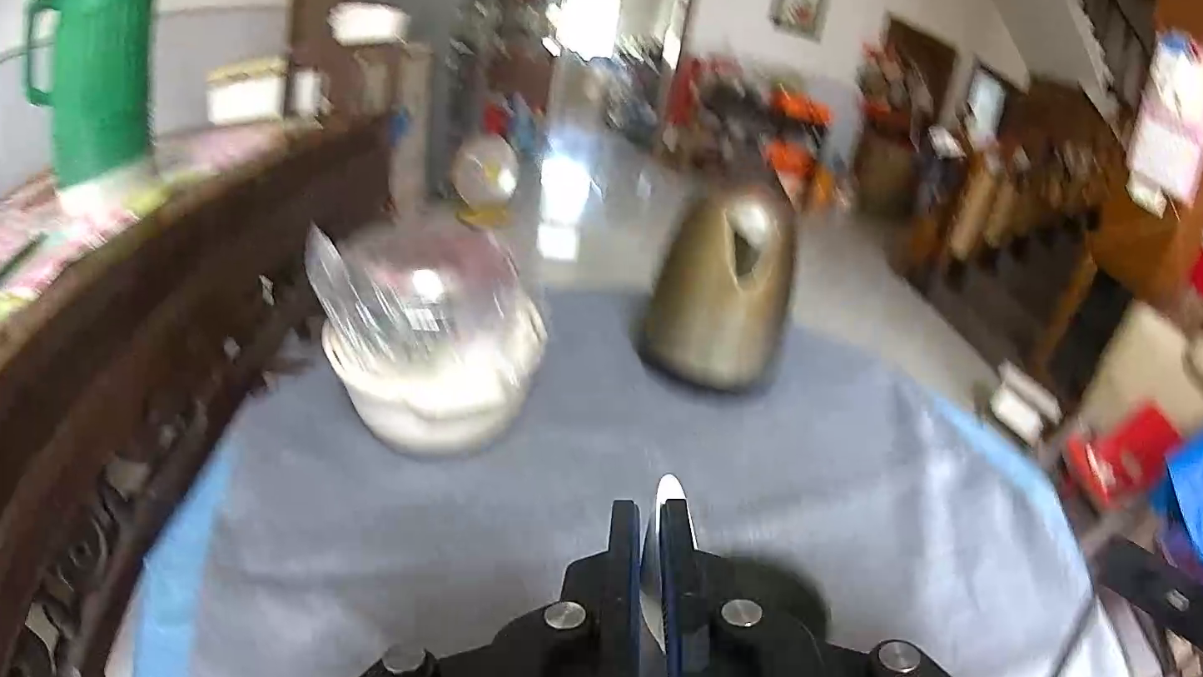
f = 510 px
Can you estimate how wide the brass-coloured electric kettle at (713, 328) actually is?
0.132 m

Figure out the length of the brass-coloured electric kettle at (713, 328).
0.207 m

